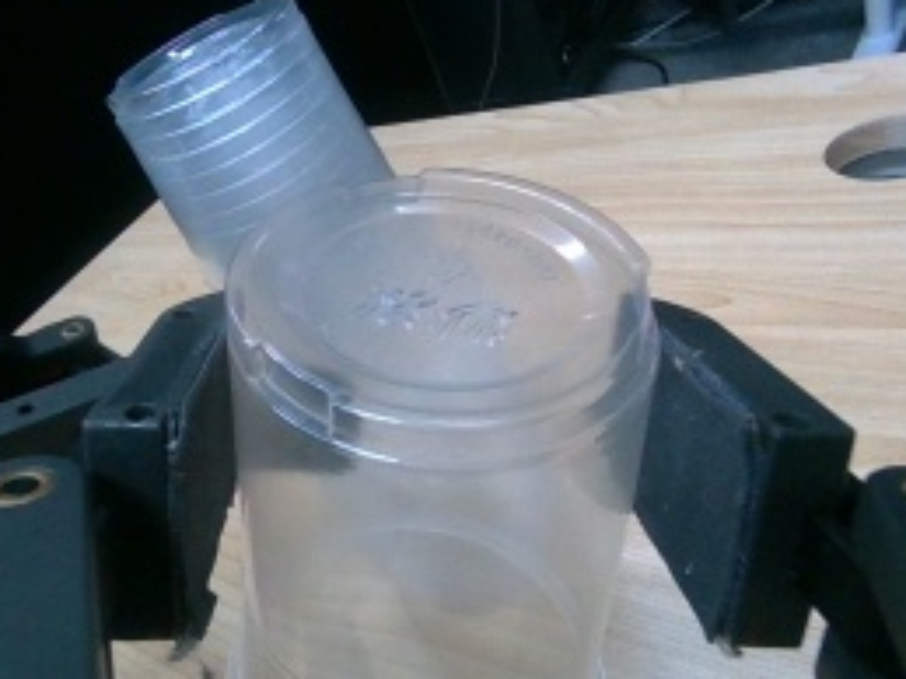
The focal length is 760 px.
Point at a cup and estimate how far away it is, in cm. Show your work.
Pixel: (442, 330)
Edge pixels: (239, 455), (638, 455)
Size in pixels = 638 − 239 = 399 px
Real size ≈ 4.4 cm
Depth = focal length × real size ÷ size in pixels = 760 × 4.4 ÷ 399 = 8.4 cm
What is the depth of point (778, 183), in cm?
34.0
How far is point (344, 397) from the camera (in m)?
0.073
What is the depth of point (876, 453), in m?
0.226
